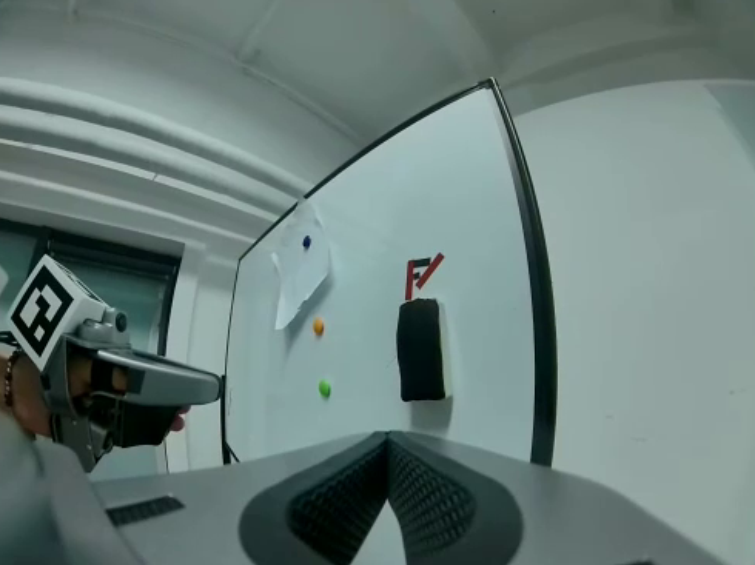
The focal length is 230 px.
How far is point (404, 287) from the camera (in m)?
0.322
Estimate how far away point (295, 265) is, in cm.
56.5
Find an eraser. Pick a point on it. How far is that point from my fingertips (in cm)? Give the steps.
Where the fingertips would meet: at (373, 423), depth ≈ 10.7 cm
Eraser: at (421, 351), depth ≈ 24.7 cm
Forward = object depth − fingertip depth = 24.7 − 10.7 = 14.0 cm
Right of the fingertips ≈ 4.3 cm
Down from the fingertips ≈ -1.3 cm
Straight-line distance = √(forward² + right² + down²) = √(14.0² + 4.3² + (-1.3)²) = 14.7 cm
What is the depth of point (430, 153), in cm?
32.8
